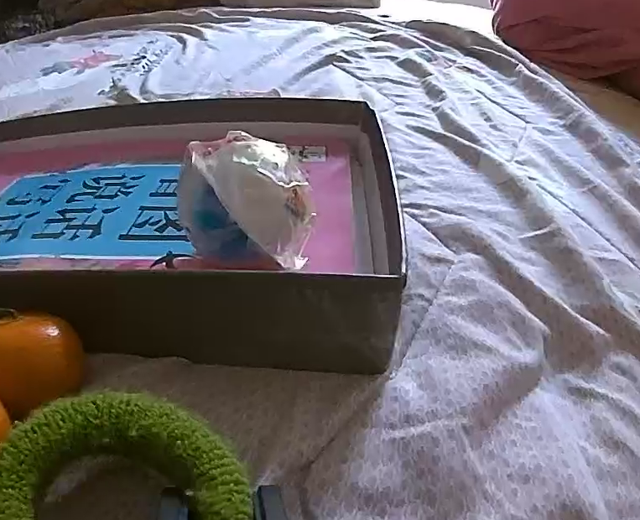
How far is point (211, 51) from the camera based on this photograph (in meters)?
0.606

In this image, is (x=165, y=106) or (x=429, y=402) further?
(x=165, y=106)

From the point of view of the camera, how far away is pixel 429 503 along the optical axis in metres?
0.125

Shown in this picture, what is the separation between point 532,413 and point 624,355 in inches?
2.53

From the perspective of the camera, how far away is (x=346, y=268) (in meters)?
0.209

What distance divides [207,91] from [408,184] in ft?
0.855

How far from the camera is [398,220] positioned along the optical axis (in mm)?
189

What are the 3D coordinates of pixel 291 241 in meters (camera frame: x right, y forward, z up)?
(-0.010, 0.185, 0.007)

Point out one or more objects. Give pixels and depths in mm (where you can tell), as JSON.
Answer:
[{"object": "fuzzy green ring", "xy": [117, 489]}, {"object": "shallow grey box", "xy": [196, 319], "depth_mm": 163}]

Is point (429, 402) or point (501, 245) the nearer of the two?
point (429, 402)

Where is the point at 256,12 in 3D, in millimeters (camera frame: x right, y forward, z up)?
(-91, 834, 443)

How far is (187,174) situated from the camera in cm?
18.9

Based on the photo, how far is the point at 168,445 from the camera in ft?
0.370

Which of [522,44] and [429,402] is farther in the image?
[522,44]

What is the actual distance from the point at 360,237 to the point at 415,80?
34.7cm

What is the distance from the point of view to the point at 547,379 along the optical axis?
17.4 centimetres

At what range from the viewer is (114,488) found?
12.2cm

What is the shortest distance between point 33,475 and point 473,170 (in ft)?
1.002
